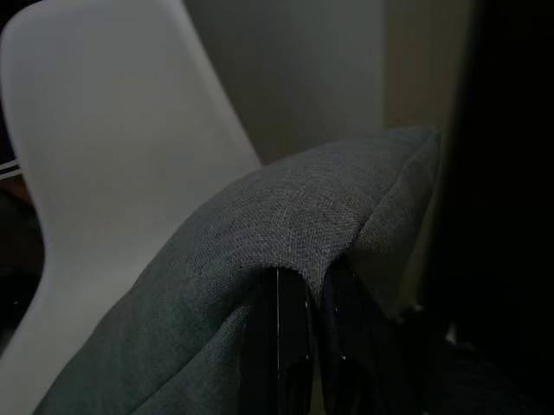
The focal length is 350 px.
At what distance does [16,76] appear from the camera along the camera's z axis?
45.9 centimetres

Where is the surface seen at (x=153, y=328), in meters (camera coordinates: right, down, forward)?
(-0.044, 0.045, 0.126)

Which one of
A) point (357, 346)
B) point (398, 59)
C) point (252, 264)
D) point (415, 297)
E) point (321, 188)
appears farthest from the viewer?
point (415, 297)

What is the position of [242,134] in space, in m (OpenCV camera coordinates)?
(-0.041, -0.083, 0.432)

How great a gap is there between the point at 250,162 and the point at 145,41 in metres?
0.185

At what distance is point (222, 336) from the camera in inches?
4.08

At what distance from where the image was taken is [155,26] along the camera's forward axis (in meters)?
0.401

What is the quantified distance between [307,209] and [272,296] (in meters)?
0.029

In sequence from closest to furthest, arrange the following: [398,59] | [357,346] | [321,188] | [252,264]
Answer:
[357,346] → [252,264] → [321,188] → [398,59]

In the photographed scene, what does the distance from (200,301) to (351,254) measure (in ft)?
0.153

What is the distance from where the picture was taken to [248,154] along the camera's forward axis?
43.7 centimetres

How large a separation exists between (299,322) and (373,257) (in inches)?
2.08

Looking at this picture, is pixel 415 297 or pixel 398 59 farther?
pixel 415 297

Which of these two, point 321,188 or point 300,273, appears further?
point 321,188

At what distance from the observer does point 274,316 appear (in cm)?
7.9

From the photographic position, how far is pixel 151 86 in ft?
1.419

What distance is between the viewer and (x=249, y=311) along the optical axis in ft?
0.296

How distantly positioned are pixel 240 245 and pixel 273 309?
0.076 feet

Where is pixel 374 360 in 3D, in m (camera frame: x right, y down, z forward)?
(0.019, 0.030, 0.067)

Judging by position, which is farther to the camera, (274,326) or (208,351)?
(208,351)

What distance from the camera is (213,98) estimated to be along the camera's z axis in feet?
1.347

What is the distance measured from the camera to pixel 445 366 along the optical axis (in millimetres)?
798

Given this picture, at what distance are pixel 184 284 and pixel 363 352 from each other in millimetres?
64
